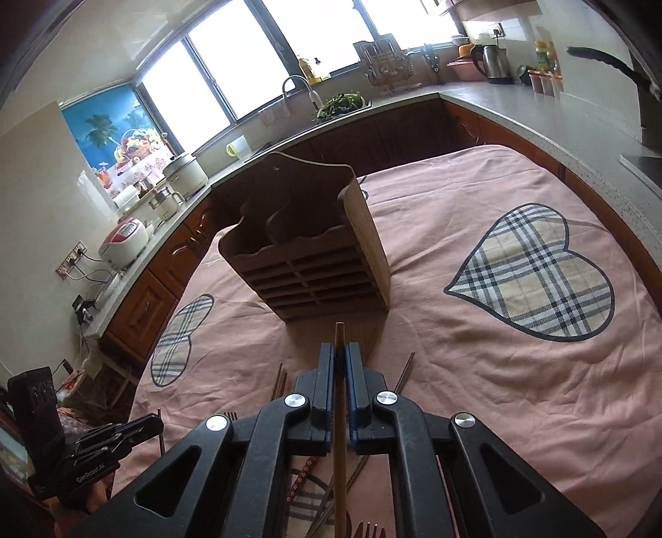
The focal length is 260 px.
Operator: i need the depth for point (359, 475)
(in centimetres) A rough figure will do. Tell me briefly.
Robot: Around 16 cm.
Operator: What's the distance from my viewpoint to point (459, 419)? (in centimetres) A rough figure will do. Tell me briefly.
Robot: 7 cm from the camera.
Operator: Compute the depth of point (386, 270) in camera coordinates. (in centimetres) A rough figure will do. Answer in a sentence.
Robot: I'd say 29 cm.
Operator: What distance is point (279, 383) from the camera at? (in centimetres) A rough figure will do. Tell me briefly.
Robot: Close to 26 cm.
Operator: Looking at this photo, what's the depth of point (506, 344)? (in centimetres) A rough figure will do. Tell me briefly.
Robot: 18 cm from the camera.
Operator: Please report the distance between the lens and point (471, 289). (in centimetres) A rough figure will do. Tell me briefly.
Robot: Roughly 24 cm from the viewpoint.
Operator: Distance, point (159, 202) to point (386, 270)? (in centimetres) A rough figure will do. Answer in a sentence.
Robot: My estimate is 159 cm.
